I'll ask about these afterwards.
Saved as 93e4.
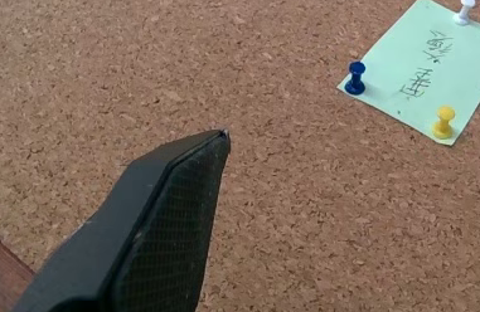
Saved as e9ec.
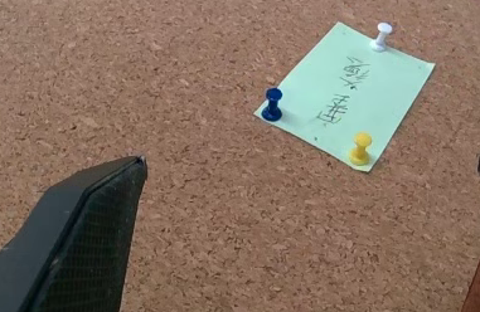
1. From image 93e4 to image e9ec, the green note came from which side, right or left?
Right
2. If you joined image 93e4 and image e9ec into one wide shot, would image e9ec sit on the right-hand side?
Yes
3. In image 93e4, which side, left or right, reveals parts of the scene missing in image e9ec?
Left
